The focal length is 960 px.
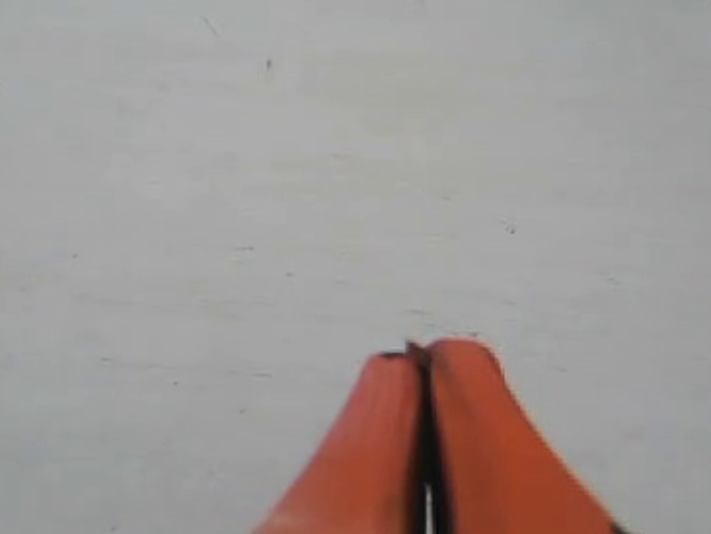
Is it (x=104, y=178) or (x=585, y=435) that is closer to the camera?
(x=585, y=435)

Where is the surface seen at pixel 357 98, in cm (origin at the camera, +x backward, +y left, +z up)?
(-50.0, -0.1, 8.9)

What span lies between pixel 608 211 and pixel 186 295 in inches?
7.40

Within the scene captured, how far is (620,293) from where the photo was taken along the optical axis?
0.387 m

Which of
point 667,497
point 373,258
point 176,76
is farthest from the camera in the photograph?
point 176,76

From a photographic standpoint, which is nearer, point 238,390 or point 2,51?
point 238,390

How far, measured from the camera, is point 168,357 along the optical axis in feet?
1.194

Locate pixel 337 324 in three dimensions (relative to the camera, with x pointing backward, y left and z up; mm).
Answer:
(-375, 7, -22)

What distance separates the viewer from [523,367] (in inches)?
14.11

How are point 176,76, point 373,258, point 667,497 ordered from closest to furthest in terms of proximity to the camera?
1. point 667,497
2. point 373,258
3. point 176,76

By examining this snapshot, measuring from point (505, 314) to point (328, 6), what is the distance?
0.915 feet

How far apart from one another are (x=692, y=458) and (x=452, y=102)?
236 millimetres

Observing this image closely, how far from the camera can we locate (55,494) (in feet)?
1.057

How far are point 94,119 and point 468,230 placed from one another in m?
0.199

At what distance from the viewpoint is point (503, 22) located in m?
0.566

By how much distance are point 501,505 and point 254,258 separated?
0.327 metres

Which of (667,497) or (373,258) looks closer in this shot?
(667,497)

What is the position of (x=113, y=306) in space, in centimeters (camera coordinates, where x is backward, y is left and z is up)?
(-38.4, 9.3, -1.5)

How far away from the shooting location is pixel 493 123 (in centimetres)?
48.1

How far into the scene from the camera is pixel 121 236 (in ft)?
1.363

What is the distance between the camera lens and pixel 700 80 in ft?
1.684

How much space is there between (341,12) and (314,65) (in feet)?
0.213

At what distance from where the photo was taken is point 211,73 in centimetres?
51.8
